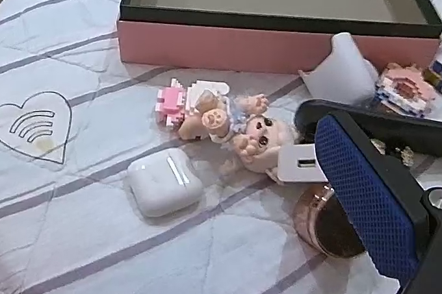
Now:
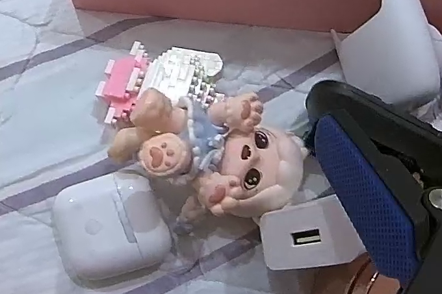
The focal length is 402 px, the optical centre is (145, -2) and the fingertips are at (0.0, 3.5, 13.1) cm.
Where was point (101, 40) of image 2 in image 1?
[143, 80]
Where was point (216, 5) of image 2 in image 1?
[221, 57]
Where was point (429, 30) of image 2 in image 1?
[366, 64]
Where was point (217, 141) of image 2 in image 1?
[242, 119]
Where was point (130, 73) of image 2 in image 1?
[177, 95]
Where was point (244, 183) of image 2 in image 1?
[258, 142]
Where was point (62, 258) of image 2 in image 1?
[133, 206]
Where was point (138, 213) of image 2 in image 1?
[184, 172]
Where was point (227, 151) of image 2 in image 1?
[249, 124]
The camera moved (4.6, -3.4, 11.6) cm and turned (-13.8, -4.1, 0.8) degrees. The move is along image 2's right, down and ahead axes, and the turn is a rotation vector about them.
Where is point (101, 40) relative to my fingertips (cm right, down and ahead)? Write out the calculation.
Match in image 1: (143, 80)
Lens distortion: small
Corrected for the turn = (143, 80) rotated by (13.8, 4.1, -0.8) degrees = (172, -18)
Disparity in x = 172 − 101 = 71 px
Pixels from centre = 172 − 145 = 27 px
Depth = (focal length × move right − pixels from centre × move ahead) ÷ disparity = (402 × 4.6 − 27 × 11.6) ÷ 71 = (1849.2 − 313.2) ÷ 71 = 1536 ÷ 71 = 21.6 cm
Right of the camera = (x − centre x) × depth ÷ focal length = (101 − 145) × 21.6 ÷ 402 = -2.4 cm
Down from the camera = (y − centre y) × depth ÷ focal length = (40 − (-2)) × 21.6 ÷ 402 = 2.3 cm
From the fingertips = (right, down, depth) − fingertips = (-2.4, 2.3, 21.6) − (0.0, 3.5, 13.1) = (-2.4, -1.2, 8.5) cm
Between the fingers? no
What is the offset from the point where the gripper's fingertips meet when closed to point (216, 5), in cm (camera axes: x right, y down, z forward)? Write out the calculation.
Match in image 1: (221, 57)
Lens distortion: small
Corrected for the turn = (221, 57) rotated by (13.8, 4.1, -0.8) degrees = (251, -42)
Disparity in y = -42 − 5 = -47 px
Pixels from centre = -42 − (-2) = -40 px
Depth = (focal length × move down − pixels from centre × move ahead) ÷ disparity = (402 × (-3.4) − (-40) × 11.6) ÷ (-47) = (-1366.8 − (-464)) ÷ (-47) = -902.8 ÷ (-47) = 19.2 cm
Right of the camera = (x − centre x) × depth ÷ focal length = (216 − 145) × 19.2 ÷ 402 = 3.4 cm
Down from the camera = (y − centre y) × depth ÷ focal length = (5 − (-2)) × 19.2 ÷ 402 = 0.3 cm
From the fingertips = (right, down, depth) − fingertips = (3.4, 0.3, 19.2) − (0.0, 3.5, 13.1) = (3.4, -3.2, 6.1) cm
Between the fingers? no
